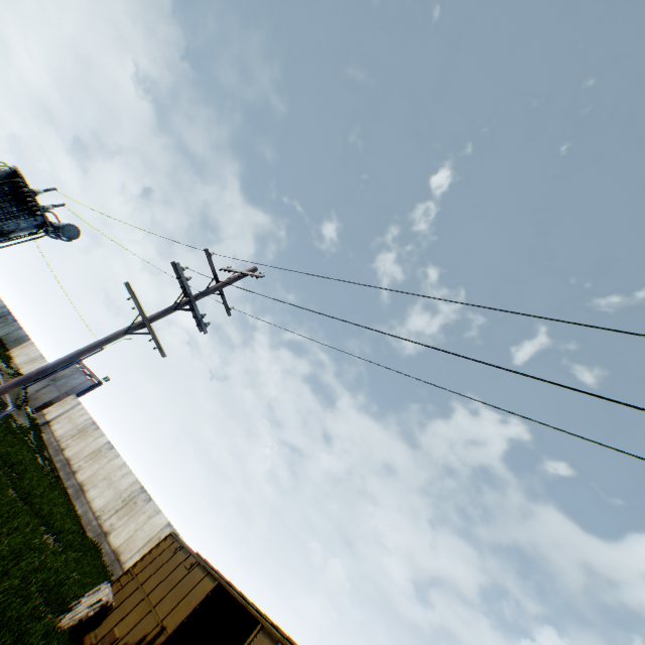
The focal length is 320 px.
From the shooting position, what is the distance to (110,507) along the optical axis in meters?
21.1

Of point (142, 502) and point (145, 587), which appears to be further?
point (142, 502)

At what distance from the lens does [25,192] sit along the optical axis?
14586 millimetres

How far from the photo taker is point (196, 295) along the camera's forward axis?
9.70m

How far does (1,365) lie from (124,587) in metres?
23.1

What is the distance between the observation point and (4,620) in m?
7.05

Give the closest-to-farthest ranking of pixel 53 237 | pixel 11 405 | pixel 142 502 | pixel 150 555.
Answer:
pixel 11 405 → pixel 150 555 → pixel 53 237 → pixel 142 502

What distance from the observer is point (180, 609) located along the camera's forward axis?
9203mm

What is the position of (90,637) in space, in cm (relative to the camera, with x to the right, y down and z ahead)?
(-703, 953, 976)

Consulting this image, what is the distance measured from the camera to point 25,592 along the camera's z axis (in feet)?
28.8

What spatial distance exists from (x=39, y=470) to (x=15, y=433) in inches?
131

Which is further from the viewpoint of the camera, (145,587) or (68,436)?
(68,436)

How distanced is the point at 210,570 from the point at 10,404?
771 cm

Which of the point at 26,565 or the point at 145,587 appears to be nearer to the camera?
the point at 26,565

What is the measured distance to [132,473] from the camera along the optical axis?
2323 centimetres

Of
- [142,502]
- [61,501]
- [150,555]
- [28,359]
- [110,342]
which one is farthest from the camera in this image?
[28,359]

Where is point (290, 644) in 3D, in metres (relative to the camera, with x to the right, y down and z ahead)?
(-0.67, 6.79, 6.80)

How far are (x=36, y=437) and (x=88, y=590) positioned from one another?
20.0 metres

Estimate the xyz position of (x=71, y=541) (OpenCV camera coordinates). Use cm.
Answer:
(-1216, 1060, 1559)

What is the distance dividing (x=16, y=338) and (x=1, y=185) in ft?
148

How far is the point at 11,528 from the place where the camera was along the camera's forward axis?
10.5 meters

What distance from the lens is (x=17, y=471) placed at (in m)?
15.1

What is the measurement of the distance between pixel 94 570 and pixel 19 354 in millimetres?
42835
